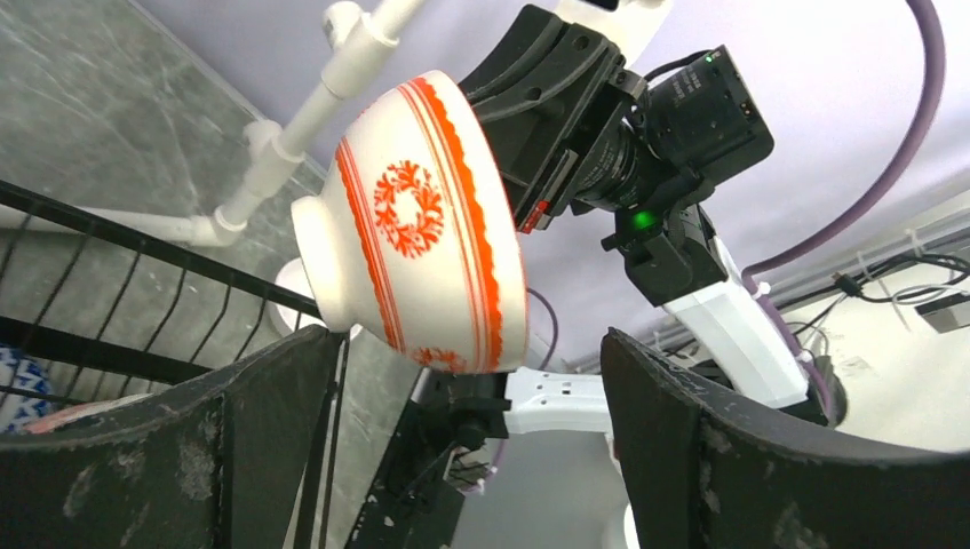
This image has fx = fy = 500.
the orange-and-white bowl at <405, 222> left-right relation to gripper: left
remaining stroke from the gripper tips to the orange-and-white bowl at <405, 222>: 2.2 cm
